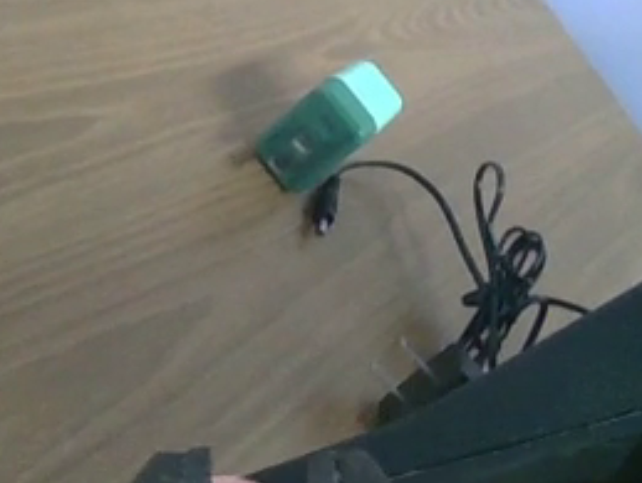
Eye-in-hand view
How much distance separates the camera from the spot at pixel (417, 18), in mm? No need to be exact. 520 millimeters
Calculate the distance from the spot at pixel (105, 422) to the spot at pixel (435, 80). Give it in mm. No need to be exact. 292 millimeters
What's the camera depth reading for the spot at pixel (50, 6), in mm? No need to be exact. 326 millimeters
camera to the spot at pixel (28, 125) distance pls
Give it in mm. No need to be exact. 292 millimeters
Which is further into the scene, the spot at pixel (363, 221) or the spot at pixel (105, 422)? The spot at pixel (363, 221)
Determine whether the spot at pixel (298, 13) is located at a distance greater than 300 millimeters from the camera. True or false? True
